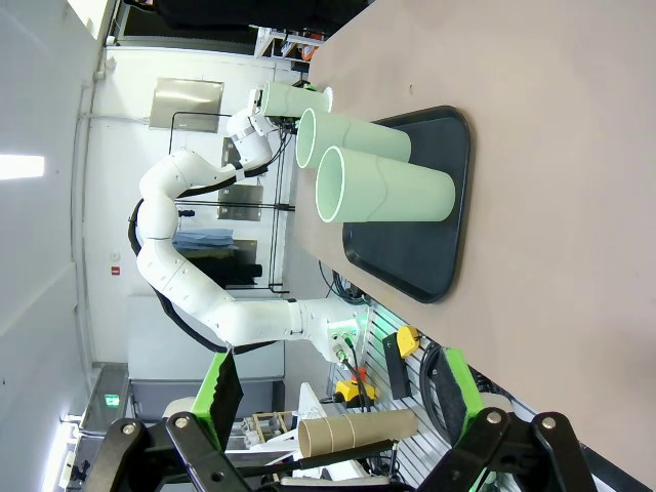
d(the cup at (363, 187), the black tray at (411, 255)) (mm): 186
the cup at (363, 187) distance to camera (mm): 386
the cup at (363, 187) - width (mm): 72
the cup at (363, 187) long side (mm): 171
